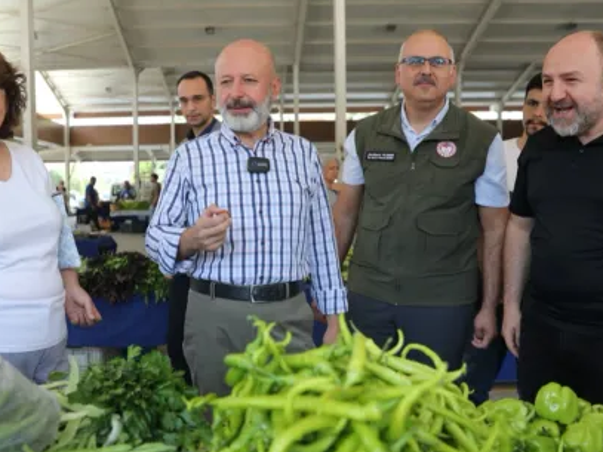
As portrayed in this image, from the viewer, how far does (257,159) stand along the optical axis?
7.95 ft

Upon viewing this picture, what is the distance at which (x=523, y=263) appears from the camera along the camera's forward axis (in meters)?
2.85

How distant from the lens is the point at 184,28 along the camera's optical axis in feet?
46.2

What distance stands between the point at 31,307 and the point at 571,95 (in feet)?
6.59

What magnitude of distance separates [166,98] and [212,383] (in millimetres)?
21115

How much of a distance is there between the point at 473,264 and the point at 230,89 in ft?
4.21

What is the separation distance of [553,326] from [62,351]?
182cm

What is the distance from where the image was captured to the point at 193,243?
217cm

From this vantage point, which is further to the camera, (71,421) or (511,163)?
(511,163)

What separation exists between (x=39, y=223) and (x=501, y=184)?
1.90m

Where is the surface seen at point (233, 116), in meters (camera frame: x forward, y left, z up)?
(2.42, 0.26, 0.41)

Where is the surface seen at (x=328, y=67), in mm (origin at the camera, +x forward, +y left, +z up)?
(17848, -696, 4307)

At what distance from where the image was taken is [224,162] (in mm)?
2450

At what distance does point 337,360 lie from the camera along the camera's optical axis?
3.36 ft

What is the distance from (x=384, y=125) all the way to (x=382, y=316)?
0.85 m

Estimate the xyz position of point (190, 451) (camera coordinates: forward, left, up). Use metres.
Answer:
(1.12, 0.20, -0.40)

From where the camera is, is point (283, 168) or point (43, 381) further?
point (283, 168)

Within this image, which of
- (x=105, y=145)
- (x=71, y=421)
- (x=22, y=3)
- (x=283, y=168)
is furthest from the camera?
(x=105, y=145)

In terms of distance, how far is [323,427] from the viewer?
0.89 m

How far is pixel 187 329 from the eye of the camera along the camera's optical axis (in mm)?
2479

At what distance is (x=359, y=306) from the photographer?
2.90 meters

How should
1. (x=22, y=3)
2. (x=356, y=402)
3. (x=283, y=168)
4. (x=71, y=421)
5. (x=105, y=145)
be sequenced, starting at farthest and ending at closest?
(x=105, y=145) > (x=22, y=3) > (x=283, y=168) > (x=71, y=421) > (x=356, y=402)

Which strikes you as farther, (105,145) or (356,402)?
(105,145)
